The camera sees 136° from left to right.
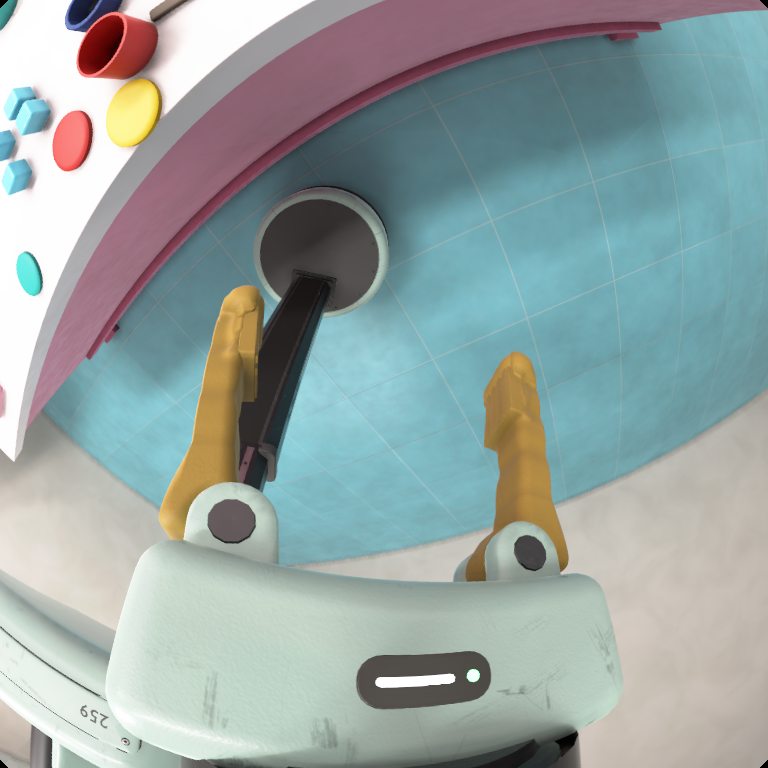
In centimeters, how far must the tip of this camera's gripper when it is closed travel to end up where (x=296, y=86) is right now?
53.0

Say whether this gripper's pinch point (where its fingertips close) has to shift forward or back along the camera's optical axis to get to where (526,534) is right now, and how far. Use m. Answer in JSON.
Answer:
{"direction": "back", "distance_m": 0.069}

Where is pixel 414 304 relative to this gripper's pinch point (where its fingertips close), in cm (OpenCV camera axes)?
(11.8, -29.1, 108.8)

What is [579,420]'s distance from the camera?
1650 mm

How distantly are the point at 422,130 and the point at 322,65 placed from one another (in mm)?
626

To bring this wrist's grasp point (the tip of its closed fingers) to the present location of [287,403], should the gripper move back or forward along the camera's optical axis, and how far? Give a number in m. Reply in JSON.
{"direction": "forward", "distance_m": 0.412}

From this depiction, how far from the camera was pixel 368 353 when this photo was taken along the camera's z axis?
1.37 metres

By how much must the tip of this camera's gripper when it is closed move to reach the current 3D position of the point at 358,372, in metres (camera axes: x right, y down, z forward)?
(-0.114, -0.035, 1.303)

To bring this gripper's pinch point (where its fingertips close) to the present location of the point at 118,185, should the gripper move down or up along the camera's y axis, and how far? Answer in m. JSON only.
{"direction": "up", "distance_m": 0.199}

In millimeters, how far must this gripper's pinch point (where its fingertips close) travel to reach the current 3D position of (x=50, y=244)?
469

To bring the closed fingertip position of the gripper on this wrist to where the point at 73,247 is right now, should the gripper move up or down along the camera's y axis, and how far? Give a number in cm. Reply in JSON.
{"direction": "up", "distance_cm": 15.0}

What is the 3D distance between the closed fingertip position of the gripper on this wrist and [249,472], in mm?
366

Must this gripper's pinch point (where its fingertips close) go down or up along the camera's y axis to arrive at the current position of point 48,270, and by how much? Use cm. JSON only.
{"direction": "up", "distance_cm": 13.8}

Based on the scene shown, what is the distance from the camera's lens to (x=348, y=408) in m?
1.58

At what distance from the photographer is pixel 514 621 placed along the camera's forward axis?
0.04 meters

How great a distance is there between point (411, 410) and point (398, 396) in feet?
0.38

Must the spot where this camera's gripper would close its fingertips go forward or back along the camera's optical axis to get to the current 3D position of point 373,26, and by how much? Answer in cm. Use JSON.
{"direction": "forward", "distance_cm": 10.9}

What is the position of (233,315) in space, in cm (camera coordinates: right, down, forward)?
(-5.3, -2.4, 10.4)

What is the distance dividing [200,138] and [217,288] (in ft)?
3.05

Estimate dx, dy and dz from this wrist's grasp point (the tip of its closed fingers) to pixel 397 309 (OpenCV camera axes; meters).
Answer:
(0.053, -0.274, 1.103)
